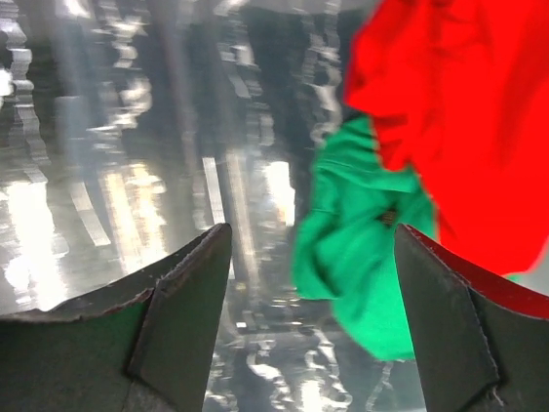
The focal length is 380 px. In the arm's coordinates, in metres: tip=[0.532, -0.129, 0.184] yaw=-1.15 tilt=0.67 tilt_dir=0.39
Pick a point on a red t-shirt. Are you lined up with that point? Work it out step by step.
Red t-shirt: pixel (488, 90)
Spot straight below the gripper: (308, 164)
Offset right in the picture ≈ 0.111 m
Offset up in the picture ≈ 0.058 m
Picture right, in the arm's axes = (cos(yaw), sin(yaw)) = (cos(-1.15), sin(-1.15)) = (0.408, -0.913)
Picture up, in the arm's axes = (-sin(yaw), cos(yaw)) = (0.913, 0.408)
Move = offset right × picture right + offset up × picture up = 0.111 × (0.408, -0.913) + 0.058 × (0.913, 0.408) = (0.098, -0.078) m
Goal = tip + move = (0.532, -0.129) + (0.098, -0.078) = (0.630, -0.207) m
Distance to move = √(0.098² + (-0.078)²) = 0.125 m
Lined up (within 0.02 m)? 0.125 ≥ 0.02, so no
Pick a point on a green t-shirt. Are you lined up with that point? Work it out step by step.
Green t-shirt: pixel (356, 256)
Spot straight below the gripper: (308, 164)
Offset right in the picture ≈ 0.036 m
Offset up in the picture ≈ -0.064 m
Picture right, in the arm's axes = (cos(yaw), sin(yaw)) = (cos(-1.15), sin(-1.15)) = (0.408, -0.913)
Picture up, in the arm's axes = (-sin(yaw), cos(yaw)) = (0.913, 0.408)
Move = offset right × picture right + offset up × picture up = 0.036 × (0.408, -0.913) + (-0.064) × (0.913, 0.408) = (-0.044, -0.059) m
Goal = tip + move = (0.532, -0.129) + (-0.044, -0.059) = (0.488, -0.188) m
Distance to move = √((-0.044)² + (-0.059)²) = 0.074 m
Lined up (within 0.02 m)? 0.074 ≥ 0.02, so no
